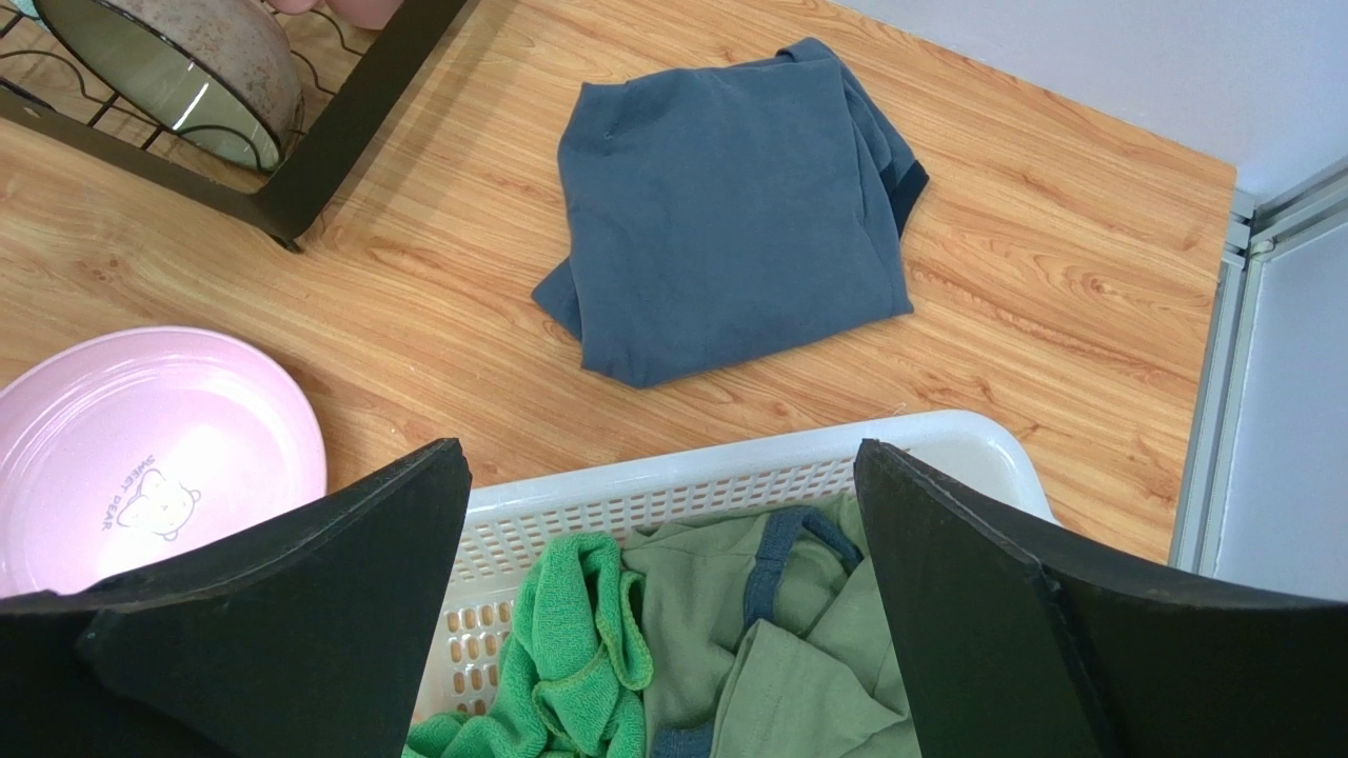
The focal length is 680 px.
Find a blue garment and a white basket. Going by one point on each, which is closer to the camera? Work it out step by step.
Blue garment: at (746, 177), depth ≈ 44.2 cm
White basket: at (615, 498), depth ≈ 31.3 cm
Depths: 31.3 < 44.2
Closer to the camera: white basket
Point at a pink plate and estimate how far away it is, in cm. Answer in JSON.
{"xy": [161, 440], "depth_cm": 38.8}
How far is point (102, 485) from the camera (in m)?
0.378
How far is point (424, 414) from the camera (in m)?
0.414
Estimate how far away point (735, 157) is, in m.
0.446
